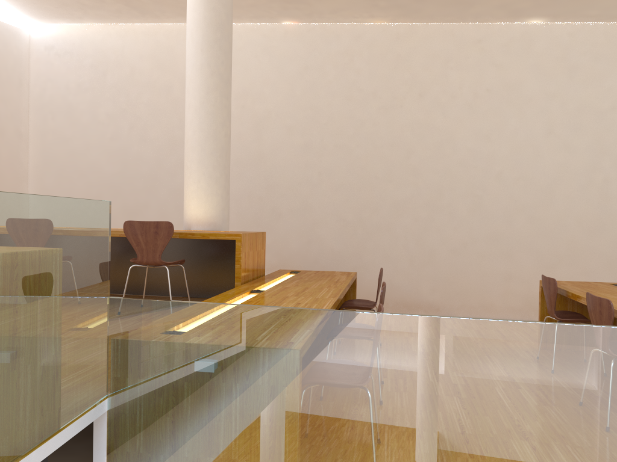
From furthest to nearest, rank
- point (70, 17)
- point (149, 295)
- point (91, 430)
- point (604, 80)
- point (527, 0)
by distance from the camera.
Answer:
point (70, 17)
point (604, 80)
point (527, 0)
point (149, 295)
point (91, 430)

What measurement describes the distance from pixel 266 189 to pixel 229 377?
471cm

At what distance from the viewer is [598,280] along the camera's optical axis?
598cm

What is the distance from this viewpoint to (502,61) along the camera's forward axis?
6.10 metres

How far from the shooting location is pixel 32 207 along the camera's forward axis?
158 cm

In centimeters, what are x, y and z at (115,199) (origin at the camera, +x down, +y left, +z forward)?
(-41, 248, 686)

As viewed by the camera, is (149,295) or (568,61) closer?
(149,295)

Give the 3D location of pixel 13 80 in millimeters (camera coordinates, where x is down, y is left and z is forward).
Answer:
(-1904, 3720, 6740)

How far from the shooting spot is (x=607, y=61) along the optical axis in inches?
234

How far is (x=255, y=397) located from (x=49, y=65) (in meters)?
6.57

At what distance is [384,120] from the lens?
632cm

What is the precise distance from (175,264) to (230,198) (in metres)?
2.57

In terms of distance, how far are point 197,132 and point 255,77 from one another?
6.54ft

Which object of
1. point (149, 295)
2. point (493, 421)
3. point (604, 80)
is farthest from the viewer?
point (604, 80)

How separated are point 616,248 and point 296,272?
365 centimetres

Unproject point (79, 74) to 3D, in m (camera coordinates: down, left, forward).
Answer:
(-2.03, 2.97, 6.92)

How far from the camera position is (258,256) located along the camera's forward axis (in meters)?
4.49

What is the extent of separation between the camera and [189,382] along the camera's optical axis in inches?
79.0

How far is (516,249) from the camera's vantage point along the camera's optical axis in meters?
6.11

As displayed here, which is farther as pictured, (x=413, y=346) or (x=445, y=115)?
(x=445, y=115)

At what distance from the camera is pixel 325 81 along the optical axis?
6421 millimetres

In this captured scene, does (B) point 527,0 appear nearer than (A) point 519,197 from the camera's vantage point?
Yes

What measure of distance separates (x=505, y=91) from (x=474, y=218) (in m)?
1.49
